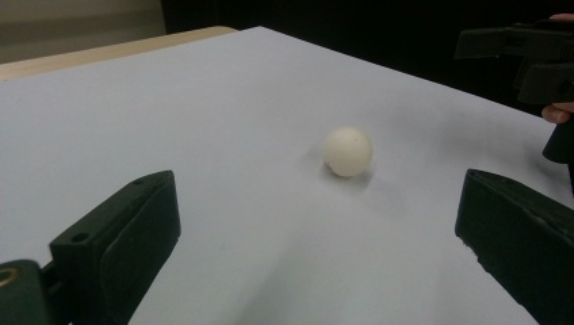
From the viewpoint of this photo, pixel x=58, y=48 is 50.5 in away.
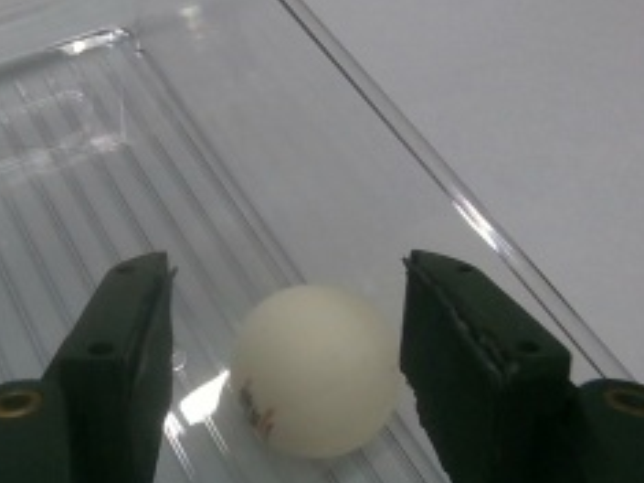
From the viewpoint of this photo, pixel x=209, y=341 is 6.4 in away.
